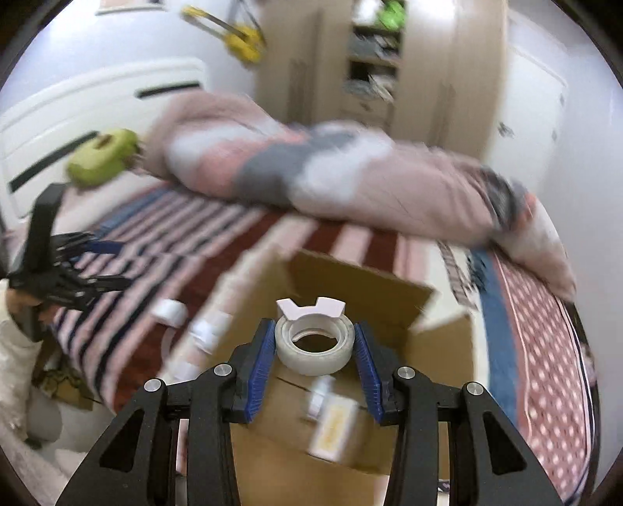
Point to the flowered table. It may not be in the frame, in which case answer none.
none

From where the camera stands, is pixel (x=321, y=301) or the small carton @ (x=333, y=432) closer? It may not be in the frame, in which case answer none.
Pixel (x=321, y=301) is the nearer one.

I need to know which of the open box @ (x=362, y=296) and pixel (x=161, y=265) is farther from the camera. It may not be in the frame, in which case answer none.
Pixel (x=161, y=265) sits farther back.

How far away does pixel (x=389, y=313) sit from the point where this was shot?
I'd estimate 22.3 centimeters.

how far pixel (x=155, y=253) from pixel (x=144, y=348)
Straight line: 24.4 centimeters.

